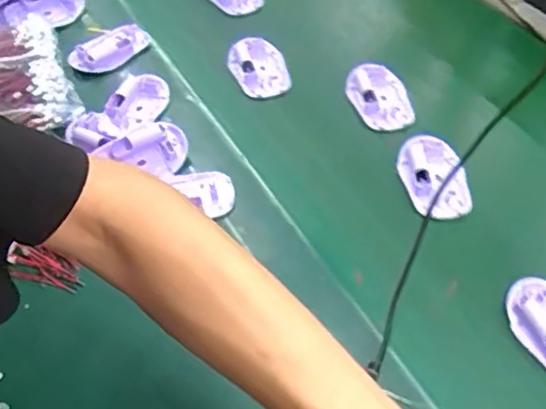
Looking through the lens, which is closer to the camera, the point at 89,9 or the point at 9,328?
the point at 9,328

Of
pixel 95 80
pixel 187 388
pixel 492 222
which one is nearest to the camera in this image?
pixel 187 388

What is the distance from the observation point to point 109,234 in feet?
1.03

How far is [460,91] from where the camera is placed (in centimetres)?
65.4

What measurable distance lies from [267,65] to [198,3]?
16.8 centimetres

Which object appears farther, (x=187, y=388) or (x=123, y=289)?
(x=187, y=388)

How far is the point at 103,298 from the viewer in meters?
0.50

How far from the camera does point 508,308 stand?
48.8 cm

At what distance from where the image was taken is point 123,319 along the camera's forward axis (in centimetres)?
48.8

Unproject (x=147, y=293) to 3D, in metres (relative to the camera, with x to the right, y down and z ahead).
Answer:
(-0.068, 0.048, 0.320)

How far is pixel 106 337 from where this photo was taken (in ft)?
1.58

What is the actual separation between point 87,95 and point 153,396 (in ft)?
1.11

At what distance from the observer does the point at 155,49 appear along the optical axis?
0.70m

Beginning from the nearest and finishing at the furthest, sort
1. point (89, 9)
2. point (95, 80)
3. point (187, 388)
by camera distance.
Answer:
point (187, 388) < point (95, 80) < point (89, 9)

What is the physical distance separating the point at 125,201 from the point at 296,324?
0.11m

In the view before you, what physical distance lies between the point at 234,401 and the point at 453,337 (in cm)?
18.3

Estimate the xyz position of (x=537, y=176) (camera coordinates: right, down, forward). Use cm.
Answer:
(26.0, -2.8, 58.2)

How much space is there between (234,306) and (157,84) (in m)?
0.41

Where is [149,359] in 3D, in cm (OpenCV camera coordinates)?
(-9.8, 12.3, 47.0)

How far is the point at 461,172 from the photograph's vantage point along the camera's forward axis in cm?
57.1

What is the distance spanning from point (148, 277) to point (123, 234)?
2.6 centimetres

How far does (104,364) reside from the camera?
1.550ft

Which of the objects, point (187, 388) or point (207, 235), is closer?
point (207, 235)
